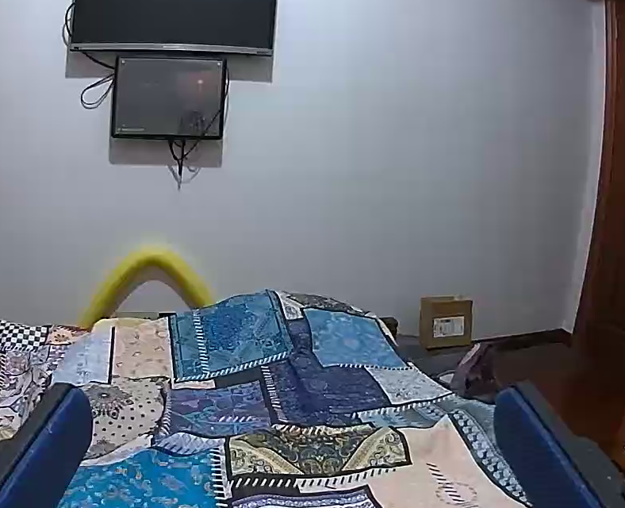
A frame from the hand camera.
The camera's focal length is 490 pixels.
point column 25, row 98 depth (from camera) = 4.8ft
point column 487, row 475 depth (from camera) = 1.8ft
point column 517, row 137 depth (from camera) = 6.7ft
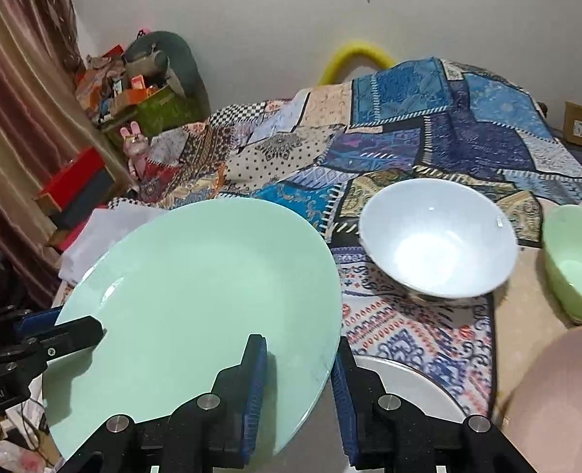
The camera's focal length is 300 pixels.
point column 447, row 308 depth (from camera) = 0.7ft
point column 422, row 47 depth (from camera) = 3.7ft
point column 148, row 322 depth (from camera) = 0.5ft
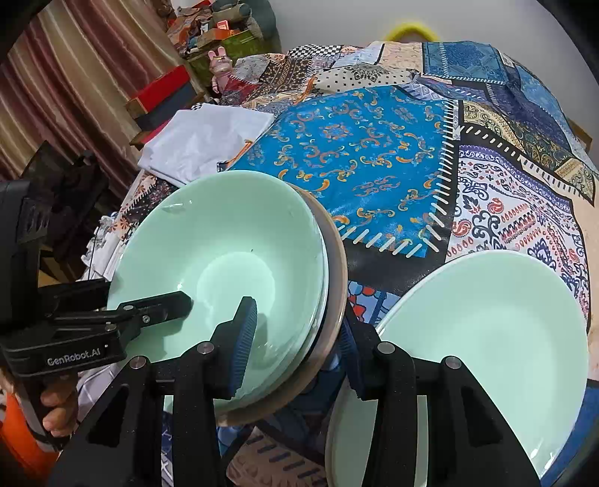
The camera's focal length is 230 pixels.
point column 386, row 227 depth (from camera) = 0.5ft
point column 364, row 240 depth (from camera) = 0.5ft
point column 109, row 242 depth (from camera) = 1.7ft
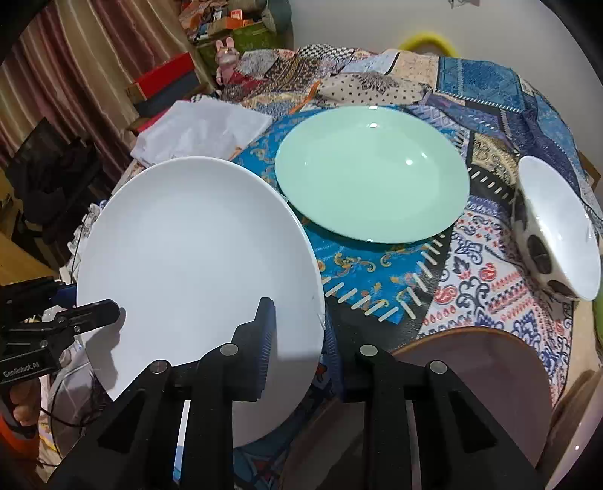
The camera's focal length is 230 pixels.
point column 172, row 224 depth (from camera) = 0.5ft
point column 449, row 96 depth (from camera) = 1.2ft
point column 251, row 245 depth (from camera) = 0.4ft
